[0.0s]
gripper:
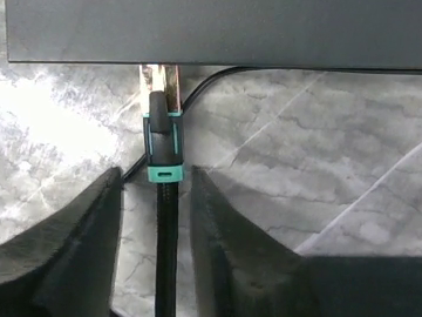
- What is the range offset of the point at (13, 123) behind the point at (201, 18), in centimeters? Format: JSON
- {"estimate_cm": 3.1}
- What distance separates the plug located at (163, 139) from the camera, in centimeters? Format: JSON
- {"estimate_cm": 14.2}
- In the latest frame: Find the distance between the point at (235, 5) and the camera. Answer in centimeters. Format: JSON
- {"estimate_cm": 12.5}
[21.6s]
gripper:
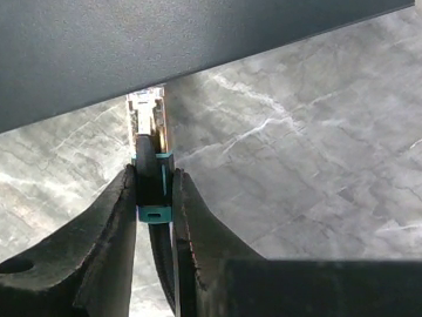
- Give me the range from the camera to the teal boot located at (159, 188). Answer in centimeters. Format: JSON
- {"estimate_cm": 14.1}
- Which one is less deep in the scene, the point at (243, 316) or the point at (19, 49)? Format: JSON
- {"estimate": "point at (243, 316)"}
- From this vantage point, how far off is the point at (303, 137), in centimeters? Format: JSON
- {"estimate_cm": 15.3}
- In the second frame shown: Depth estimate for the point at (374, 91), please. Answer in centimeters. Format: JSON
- {"estimate_cm": 14.1}
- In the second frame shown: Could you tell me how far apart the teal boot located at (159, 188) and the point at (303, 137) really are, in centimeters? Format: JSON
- {"estimate_cm": 5.0}
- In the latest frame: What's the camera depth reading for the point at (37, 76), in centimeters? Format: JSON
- {"estimate_cm": 12.8}
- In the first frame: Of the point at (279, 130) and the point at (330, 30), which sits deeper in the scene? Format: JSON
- {"estimate": "point at (279, 130)"}
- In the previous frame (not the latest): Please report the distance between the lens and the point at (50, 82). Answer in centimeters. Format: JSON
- {"estimate_cm": 15.3}
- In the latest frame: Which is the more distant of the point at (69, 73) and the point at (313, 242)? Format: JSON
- {"estimate": "point at (313, 242)"}
